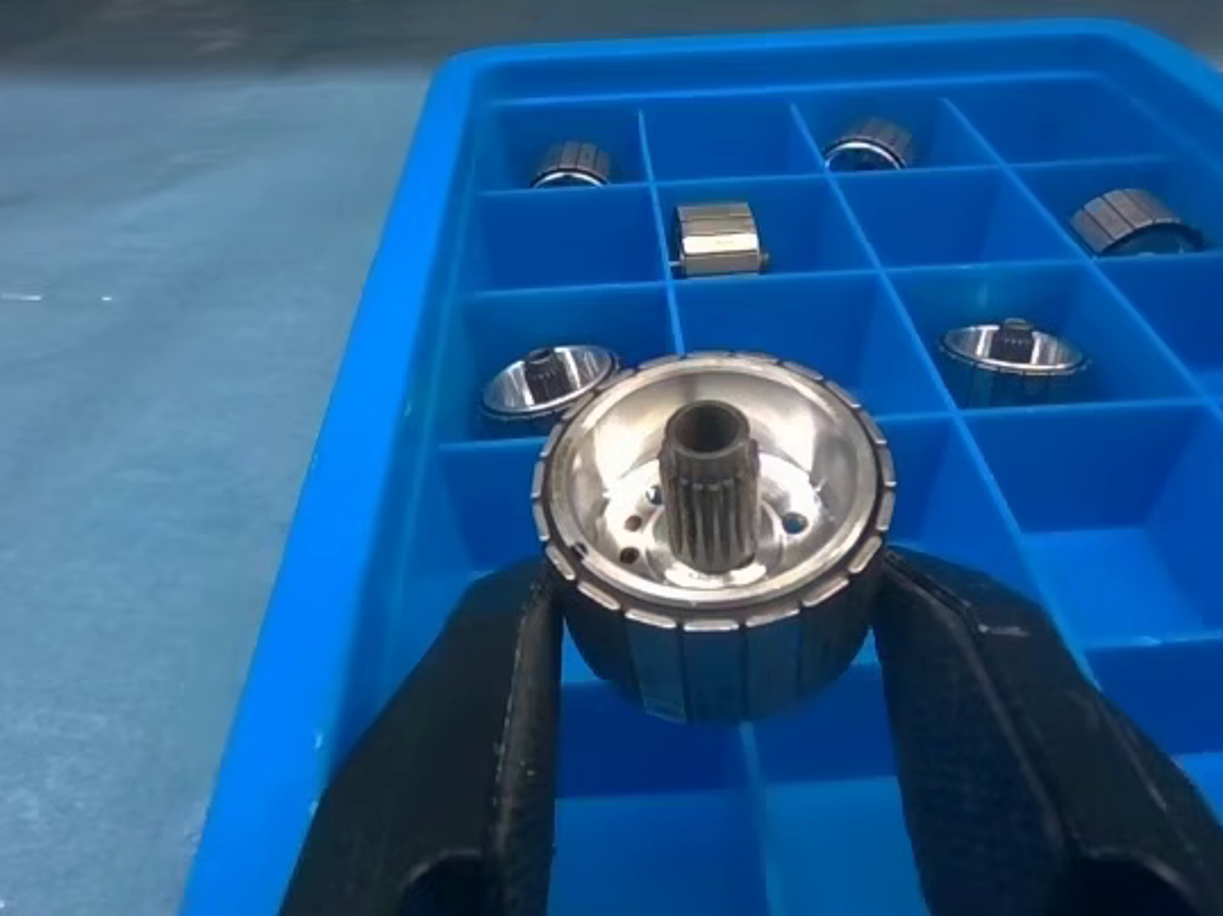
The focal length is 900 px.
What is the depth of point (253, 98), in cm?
43.2
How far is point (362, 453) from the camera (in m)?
0.142
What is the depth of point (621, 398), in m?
0.107
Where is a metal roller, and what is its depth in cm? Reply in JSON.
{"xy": [717, 530], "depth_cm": 9.2}
